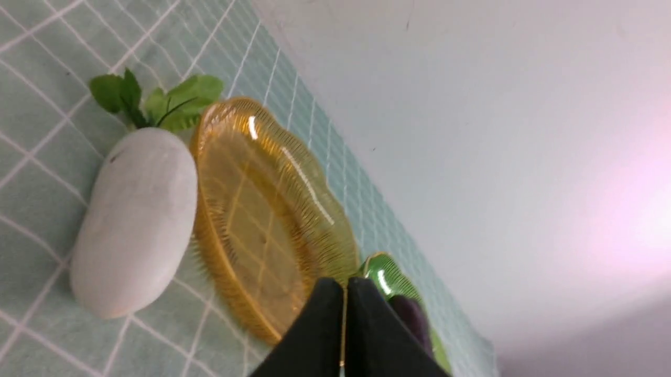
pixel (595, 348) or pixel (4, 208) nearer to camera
pixel (4, 208)
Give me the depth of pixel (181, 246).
254 mm
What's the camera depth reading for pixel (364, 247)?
654 mm
